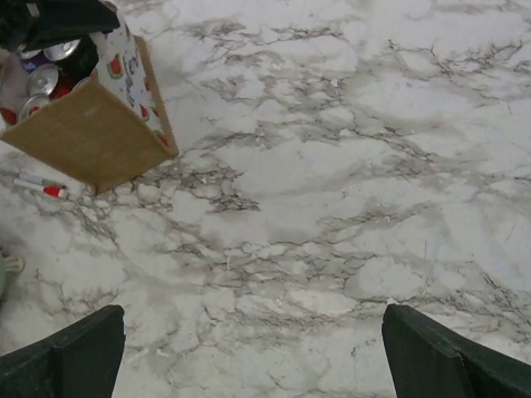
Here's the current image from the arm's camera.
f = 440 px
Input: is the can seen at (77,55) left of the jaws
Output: yes
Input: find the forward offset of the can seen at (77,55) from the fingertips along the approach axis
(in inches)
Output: 14.8 inches
